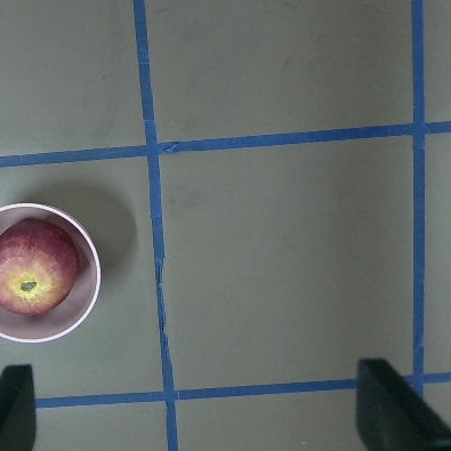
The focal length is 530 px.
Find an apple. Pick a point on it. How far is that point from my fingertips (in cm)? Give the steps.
Where the fingertips would meet: pixel (192, 374), depth ≈ 16.0 cm
Apple: pixel (32, 270), depth ≈ 42.8 cm
Ahead = object depth − fingertip depth = 42.8 − 16.0 = 26.8 cm
Right of the fingertips ≈ -10.9 cm
Down from the fingertips ≈ 1.2 cm
Distance = √(ahead² + right² + down²) = √(26.8² + (-10.9)² + 1.2²) = 29.0 cm
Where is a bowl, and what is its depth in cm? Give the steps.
Position in the image: (25, 329)
Opposite edges: (28, 203), (28, 341)
Size in the image = 341 − 203 = 138 px
Real size ≈ 12.0 cm
Distance from the camera = focal length × real size / size in the image = 530 × 12.0 / 138 = 46.1 cm
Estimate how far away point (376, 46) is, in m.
0.454
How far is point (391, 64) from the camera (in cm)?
45.5
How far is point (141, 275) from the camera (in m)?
0.490
